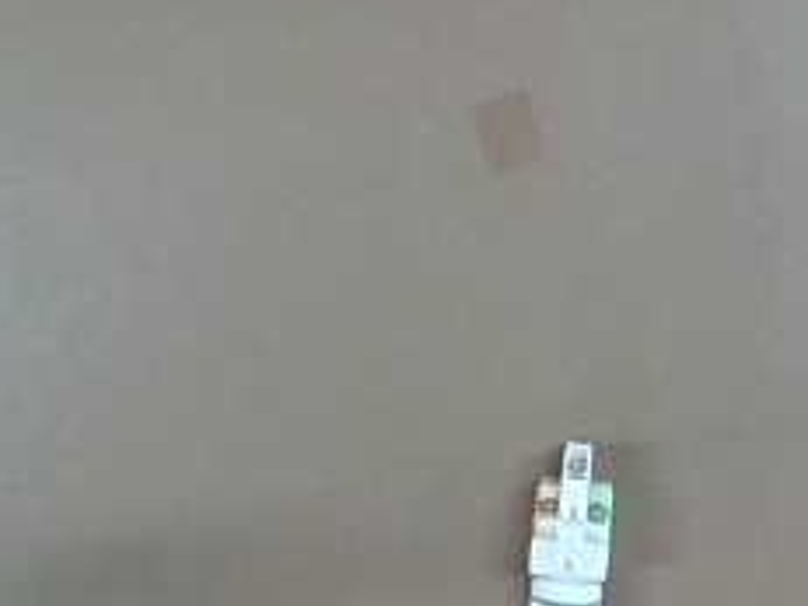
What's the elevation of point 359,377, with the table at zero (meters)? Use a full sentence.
Measured up from the table, point 359,377 is at 0.000 metres.
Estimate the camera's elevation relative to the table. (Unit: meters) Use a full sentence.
The camera is 0.547 metres above the table.
